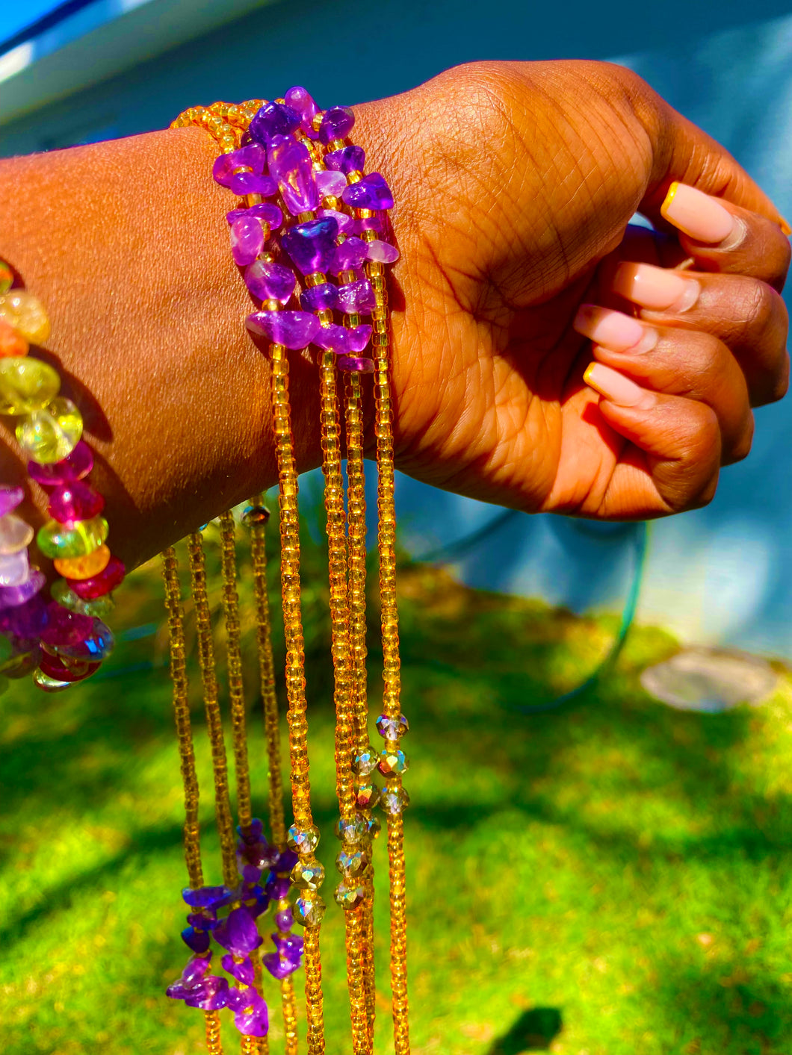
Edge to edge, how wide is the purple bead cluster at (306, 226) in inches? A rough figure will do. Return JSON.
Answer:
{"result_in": 1}
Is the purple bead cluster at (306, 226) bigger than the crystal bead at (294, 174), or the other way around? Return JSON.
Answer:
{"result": "purple bead cluster"}
